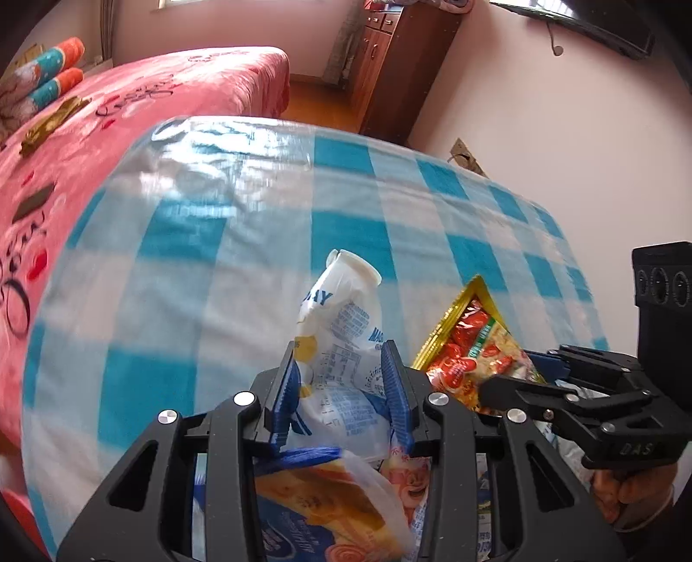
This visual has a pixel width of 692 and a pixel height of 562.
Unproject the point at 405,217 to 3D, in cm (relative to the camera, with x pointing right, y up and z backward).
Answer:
(5.3, 5.4, -21.1)

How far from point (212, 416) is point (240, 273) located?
93 millimetres

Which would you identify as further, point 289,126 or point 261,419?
point 289,126

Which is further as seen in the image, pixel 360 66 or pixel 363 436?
pixel 360 66

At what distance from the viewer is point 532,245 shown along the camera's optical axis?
0.26 meters

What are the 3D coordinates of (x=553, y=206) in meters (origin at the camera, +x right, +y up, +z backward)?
(0.588, 0.211, -0.543)

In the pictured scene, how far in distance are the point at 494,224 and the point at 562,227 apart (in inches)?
20.00

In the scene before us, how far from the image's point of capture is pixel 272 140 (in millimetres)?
223

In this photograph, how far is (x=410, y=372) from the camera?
0.10m

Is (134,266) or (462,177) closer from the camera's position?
(134,266)

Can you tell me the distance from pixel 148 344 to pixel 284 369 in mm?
81

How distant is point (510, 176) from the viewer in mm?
697

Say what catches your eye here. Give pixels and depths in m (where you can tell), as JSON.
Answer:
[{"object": "brown wardrobe", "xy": [402, 56]}, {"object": "crushed white plastic bottle", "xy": [342, 324], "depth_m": 0.108}, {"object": "pink bed", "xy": [130, 87]}, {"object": "wall socket", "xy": [465, 151], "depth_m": 0.917}, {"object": "blue-checked tablecloth", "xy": [216, 225], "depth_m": 0.158}, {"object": "blue bread wrapper", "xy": [312, 510]}]

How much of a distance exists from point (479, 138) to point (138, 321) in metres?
1.13

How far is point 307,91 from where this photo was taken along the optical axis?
1.75m

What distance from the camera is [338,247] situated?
174mm

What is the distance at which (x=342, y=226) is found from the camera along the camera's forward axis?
185 mm

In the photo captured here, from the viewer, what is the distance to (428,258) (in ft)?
0.63
